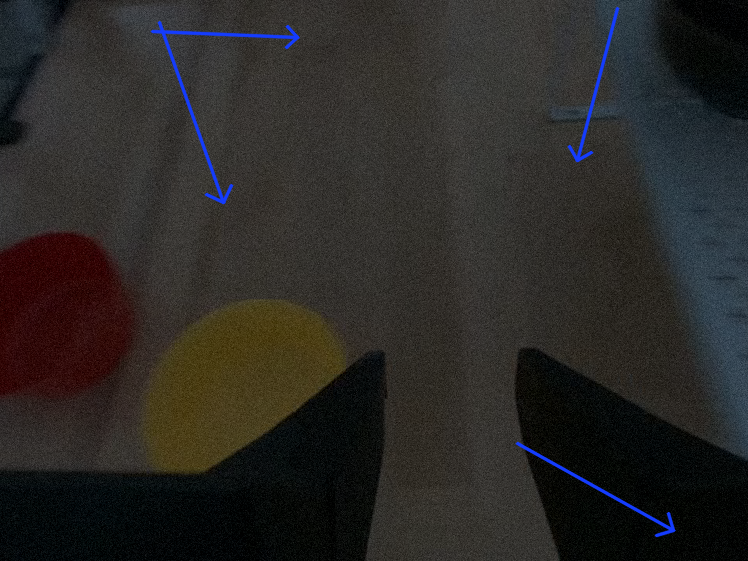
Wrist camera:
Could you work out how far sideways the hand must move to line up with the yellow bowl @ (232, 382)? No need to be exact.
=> The left/right gap between the gripper fingers and the yellow bowl @ (232, 382) measures 118 millimeters left.
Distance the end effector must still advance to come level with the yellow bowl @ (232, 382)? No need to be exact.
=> Counting only the direction the gripper points, the yellow bowl @ (232, 382) is ahead of the jaw tips by 188 millimeters.
